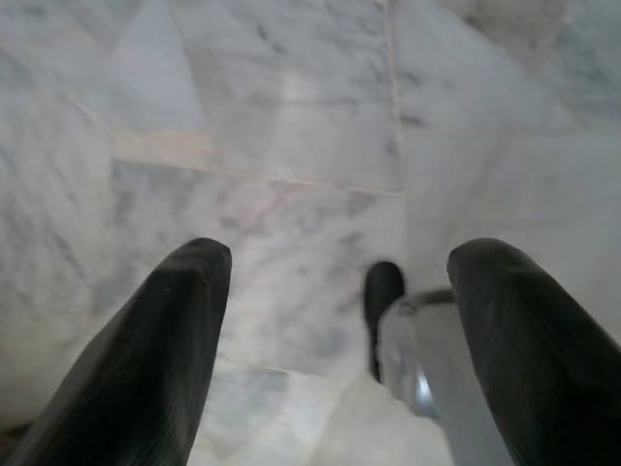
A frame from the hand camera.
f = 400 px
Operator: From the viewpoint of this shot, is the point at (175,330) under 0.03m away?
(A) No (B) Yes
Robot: (A)
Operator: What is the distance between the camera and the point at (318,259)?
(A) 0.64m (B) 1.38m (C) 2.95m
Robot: (A)
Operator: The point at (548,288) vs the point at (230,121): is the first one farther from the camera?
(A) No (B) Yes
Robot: (A)
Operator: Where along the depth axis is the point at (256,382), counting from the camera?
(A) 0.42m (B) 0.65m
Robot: (B)
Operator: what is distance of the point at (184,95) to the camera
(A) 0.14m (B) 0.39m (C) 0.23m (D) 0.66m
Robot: (D)
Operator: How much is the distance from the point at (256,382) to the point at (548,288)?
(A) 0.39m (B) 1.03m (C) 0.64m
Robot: (C)
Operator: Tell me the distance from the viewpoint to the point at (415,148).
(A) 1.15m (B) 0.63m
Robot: (B)
